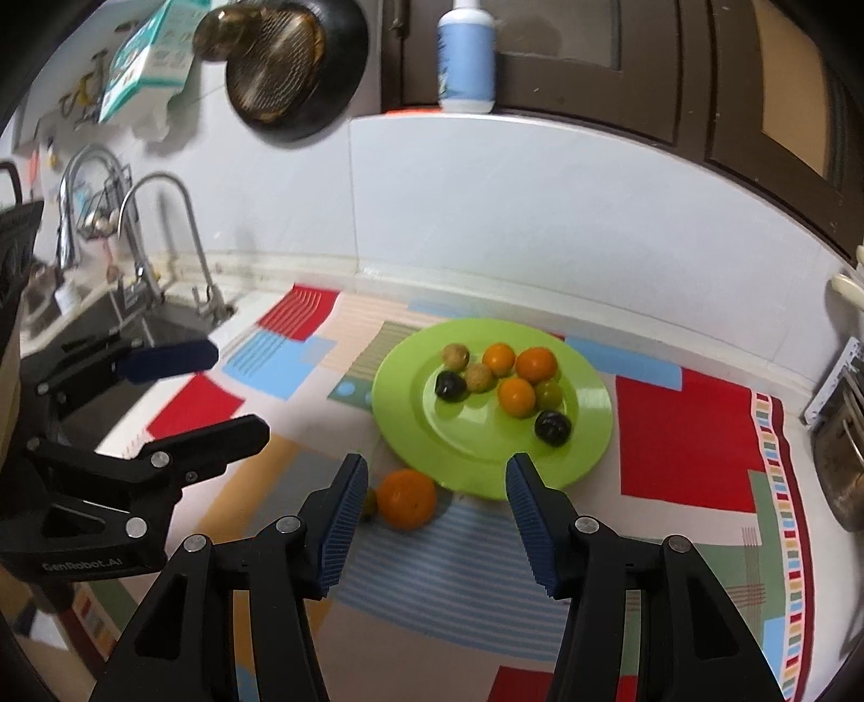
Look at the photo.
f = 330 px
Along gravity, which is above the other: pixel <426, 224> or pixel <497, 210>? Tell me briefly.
The one that's higher is pixel <497, 210>.

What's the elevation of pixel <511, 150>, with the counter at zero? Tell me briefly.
Pixel <511, 150> is 21 centimeters above the counter.

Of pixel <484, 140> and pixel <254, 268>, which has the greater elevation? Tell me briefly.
Of pixel <484, 140> and pixel <254, 268>, pixel <484, 140> is higher.

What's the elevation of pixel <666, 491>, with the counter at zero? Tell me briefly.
Relative to the counter, the height of pixel <666, 491> is 0 centimeters.

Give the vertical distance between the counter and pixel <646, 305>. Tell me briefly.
Relative to the counter, the height of pixel <646, 305> is 7 centimeters.

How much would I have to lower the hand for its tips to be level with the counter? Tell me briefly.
To bring its tips level with the counter, the hand must descend 11 centimeters.

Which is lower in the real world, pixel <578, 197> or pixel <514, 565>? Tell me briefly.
The one that's lower is pixel <514, 565>.

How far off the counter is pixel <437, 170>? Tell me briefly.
Pixel <437, 170> is 18 centimeters above the counter.

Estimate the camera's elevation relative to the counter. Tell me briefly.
The camera is 23 centimeters above the counter.

